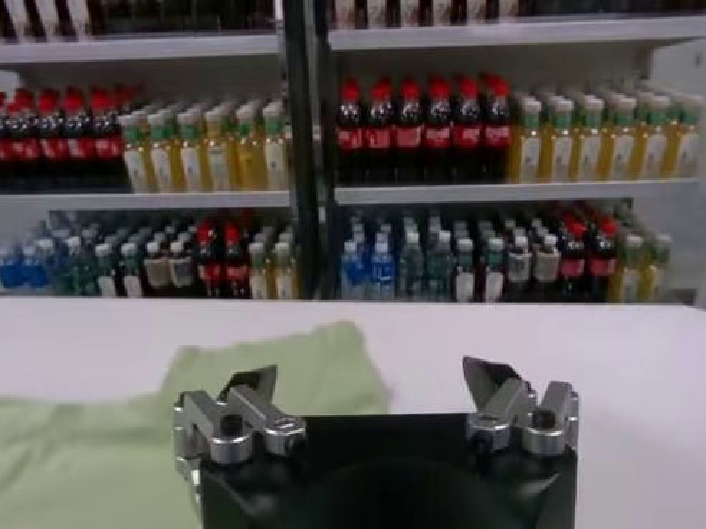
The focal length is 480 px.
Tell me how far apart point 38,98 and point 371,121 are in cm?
87.0

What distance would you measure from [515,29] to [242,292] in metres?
0.936

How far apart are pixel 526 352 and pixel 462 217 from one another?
1.036 m

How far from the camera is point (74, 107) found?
1200mm

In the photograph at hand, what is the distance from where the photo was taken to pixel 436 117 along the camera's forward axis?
113.8cm

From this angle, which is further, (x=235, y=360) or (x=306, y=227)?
(x=306, y=227)

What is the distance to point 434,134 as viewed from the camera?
114.7cm

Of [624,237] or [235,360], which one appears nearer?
[235,360]

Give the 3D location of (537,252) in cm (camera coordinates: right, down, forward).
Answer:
(47.5, -3.1, 122.0)

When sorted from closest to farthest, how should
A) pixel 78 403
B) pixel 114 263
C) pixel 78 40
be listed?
pixel 78 403
pixel 78 40
pixel 114 263

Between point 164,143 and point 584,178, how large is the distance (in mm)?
1045

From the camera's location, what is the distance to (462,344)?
17.05 inches

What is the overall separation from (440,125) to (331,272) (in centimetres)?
45.4

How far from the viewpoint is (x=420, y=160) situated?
3.890ft

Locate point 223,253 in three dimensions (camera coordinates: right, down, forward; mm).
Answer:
(-352, -29, 1305)

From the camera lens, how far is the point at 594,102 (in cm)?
109.7

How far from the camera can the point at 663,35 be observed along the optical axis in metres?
1.035

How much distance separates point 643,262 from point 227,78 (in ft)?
4.120

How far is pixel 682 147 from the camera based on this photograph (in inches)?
43.47

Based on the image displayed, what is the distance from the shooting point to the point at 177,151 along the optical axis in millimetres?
1217

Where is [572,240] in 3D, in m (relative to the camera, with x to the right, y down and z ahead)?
(0.562, -0.060, 1.207)

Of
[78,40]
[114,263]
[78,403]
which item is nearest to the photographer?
[78,403]

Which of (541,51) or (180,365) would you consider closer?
(180,365)
